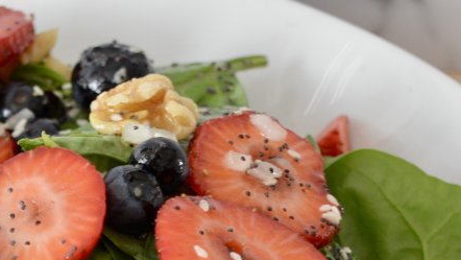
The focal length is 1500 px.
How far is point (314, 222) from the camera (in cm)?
30.7
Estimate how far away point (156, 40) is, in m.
0.397
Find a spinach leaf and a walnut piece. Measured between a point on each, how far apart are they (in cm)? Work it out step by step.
Spinach leaf: pixel (213, 80), depth ≈ 36.6 cm
Walnut piece: pixel (144, 108), depth ≈ 31.9 cm
Difference in the image plane ≈ 2.0 cm
Depth difference = 36.6 - 31.9 = 4.7 cm
Distance = √(difference in the image plane² + depth difference²) = √(2.0² + 4.7²) = 5.1 cm
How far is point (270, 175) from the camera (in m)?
0.308
